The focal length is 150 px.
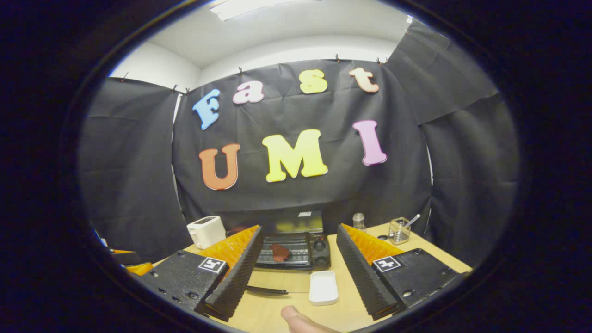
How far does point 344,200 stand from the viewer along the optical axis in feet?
2.660

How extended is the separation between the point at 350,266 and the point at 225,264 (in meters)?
0.092

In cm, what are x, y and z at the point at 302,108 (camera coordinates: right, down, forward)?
(3.5, -43.9, 86.4)

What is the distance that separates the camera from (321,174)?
2.731ft

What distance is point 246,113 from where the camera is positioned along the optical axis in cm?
87.3

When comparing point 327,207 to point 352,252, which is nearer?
point 352,252

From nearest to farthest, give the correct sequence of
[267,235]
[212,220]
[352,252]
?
[352,252]
[267,235]
[212,220]

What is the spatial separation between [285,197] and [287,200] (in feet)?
0.083

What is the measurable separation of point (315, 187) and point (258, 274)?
1.950 feet

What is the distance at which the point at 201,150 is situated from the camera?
86.4 centimetres

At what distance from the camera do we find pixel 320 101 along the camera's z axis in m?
0.848

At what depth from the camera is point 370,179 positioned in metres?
0.798

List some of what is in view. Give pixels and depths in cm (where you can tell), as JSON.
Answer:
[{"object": "door handle", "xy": [266, 290]}, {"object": "oven", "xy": [319, 247], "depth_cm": 39.1}, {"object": "food", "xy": [279, 252], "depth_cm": 48.9}, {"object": "empty white dish", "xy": [323, 287]}]

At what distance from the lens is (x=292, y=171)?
0.846 metres

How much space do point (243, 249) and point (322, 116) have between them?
90.2cm

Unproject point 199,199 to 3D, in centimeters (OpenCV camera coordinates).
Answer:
(-68.7, 23.3, 85.7)

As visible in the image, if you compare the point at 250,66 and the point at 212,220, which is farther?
the point at 250,66

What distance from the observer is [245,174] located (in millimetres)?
853
